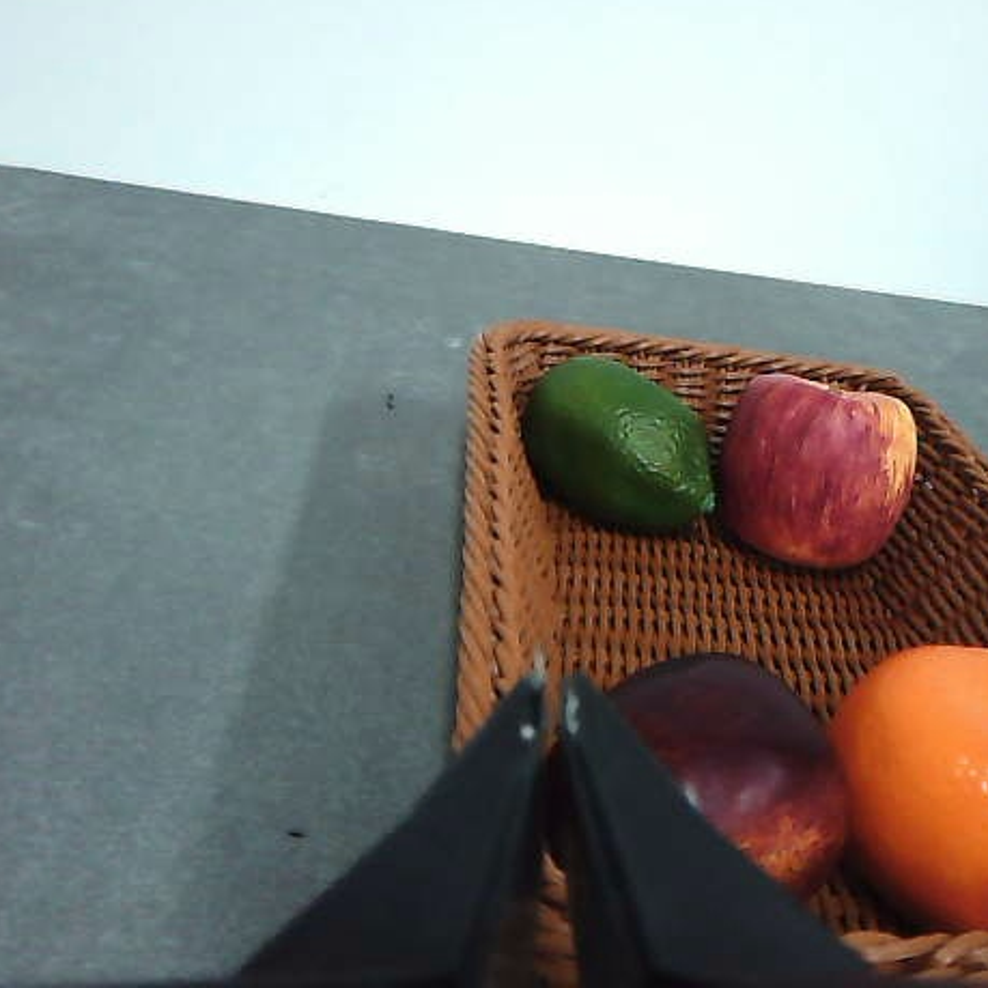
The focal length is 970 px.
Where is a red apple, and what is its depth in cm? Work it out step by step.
Location: (819, 459)
Opposite edges: (721, 454), (909, 493)
Apparent size = √((909 - 721)² + (493 - 454)²) = 192 px
Actual size ≈ 6.8 cm
Distance = focal length · actual size / apparent size = 970 · 6.8 / 192 = 34.4 cm
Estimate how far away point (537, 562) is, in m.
0.320
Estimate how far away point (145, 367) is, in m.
0.456
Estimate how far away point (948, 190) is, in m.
0.723
